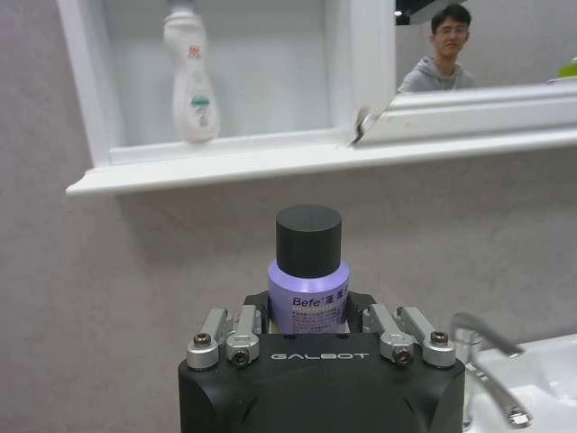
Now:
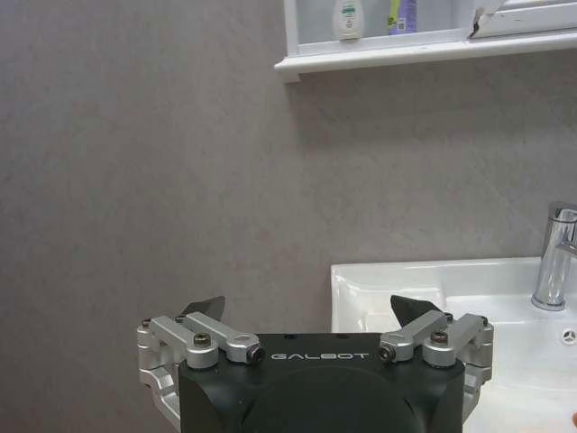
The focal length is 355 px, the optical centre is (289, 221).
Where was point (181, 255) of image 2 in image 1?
out of view
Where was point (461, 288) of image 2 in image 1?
out of view
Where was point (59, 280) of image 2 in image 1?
out of view
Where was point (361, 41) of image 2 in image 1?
moved
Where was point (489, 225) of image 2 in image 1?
out of view
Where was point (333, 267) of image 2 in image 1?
out of view
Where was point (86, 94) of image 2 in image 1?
out of view
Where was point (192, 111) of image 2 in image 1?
out of view
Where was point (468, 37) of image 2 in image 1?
moved
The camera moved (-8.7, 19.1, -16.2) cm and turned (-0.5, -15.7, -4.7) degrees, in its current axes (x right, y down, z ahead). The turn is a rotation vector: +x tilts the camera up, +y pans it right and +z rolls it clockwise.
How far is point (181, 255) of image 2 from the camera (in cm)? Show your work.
Same point in image 1: out of view, so can't triangulate
Depth ≈ 12.9 cm
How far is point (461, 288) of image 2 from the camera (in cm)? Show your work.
Same point in image 1: out of view, so can't triangulate
Depth ≈ 11.4 cm
